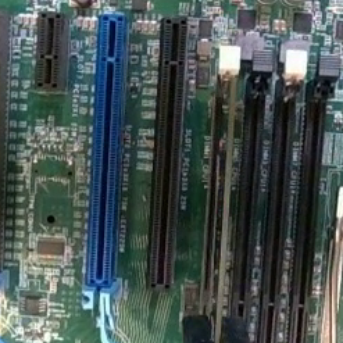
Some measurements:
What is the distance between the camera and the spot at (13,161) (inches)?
7.5
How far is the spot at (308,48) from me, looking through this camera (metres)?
0.180
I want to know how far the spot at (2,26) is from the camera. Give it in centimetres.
17.9
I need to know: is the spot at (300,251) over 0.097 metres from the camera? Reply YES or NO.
YES
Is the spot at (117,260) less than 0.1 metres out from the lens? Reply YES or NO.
NO
